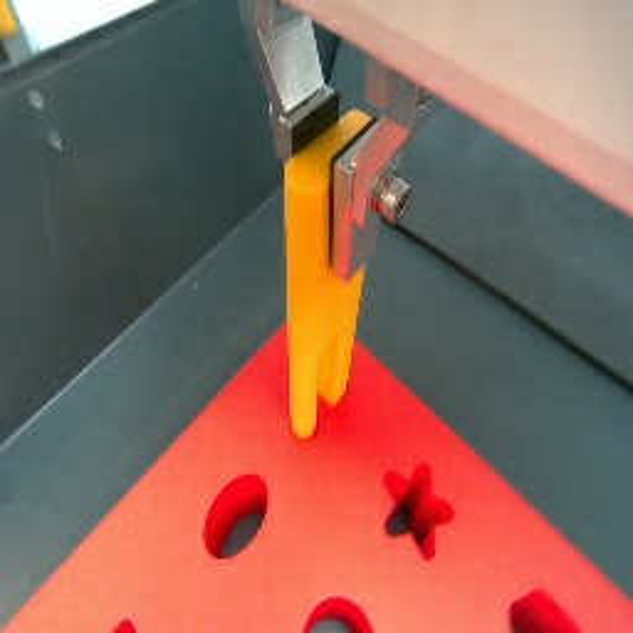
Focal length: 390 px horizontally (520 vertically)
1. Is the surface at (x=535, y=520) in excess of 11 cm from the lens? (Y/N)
Y
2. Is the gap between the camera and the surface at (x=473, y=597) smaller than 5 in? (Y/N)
N
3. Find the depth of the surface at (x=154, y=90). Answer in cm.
I'd estimate 28.0 cm.
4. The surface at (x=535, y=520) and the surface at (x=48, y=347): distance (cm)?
Somewhere around 31.9 cm.
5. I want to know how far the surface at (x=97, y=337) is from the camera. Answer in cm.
About 29.8 cm from the camera.
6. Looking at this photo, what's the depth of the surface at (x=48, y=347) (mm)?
It's 271 mm away.
